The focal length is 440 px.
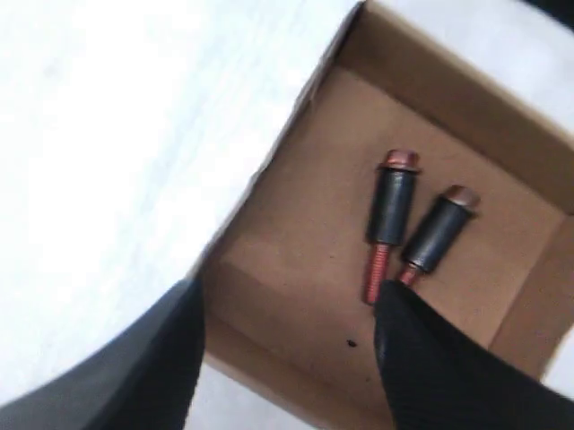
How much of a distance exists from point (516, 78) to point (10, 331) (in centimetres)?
31.7

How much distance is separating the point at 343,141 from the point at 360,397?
0.158 meters

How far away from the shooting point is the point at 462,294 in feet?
0.934

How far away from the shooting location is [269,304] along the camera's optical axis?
10.41 inches

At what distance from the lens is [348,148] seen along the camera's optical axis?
28.7cm

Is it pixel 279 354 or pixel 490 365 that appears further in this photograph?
pixel 279 354

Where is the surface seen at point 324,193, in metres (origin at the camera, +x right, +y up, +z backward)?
(0.023, 0.001, -0.282)

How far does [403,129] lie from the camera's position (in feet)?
0.954

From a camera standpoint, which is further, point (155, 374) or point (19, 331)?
point (19, 331)

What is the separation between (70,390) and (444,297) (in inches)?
10.00

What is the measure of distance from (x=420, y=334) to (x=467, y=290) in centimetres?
21.9

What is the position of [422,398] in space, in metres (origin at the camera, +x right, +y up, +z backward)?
(0.026, -0.039, -0.086)

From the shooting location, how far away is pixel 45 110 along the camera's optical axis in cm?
25.2

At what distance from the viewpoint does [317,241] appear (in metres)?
0.277

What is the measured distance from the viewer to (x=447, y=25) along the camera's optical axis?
26.3 centimetres

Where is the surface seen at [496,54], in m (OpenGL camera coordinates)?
(0.126, 0.086, -0.270)

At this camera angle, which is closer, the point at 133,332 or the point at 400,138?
the point at 133,332

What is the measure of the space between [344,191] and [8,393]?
21.4cm

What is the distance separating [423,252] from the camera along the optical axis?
0.270 meters

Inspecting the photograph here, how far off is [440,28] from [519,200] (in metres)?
0.124

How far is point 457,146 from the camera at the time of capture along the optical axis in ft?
0.962
